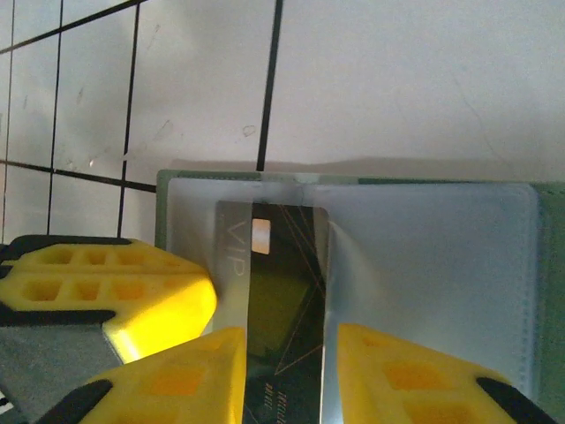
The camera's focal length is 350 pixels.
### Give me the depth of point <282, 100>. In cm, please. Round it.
13 centimetres

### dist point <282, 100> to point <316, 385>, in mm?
99 millimetres

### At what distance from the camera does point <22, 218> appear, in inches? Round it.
11 inches

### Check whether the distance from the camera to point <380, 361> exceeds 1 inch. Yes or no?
yes

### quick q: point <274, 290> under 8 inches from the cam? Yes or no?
yes

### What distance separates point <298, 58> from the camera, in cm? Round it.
13 centimetres

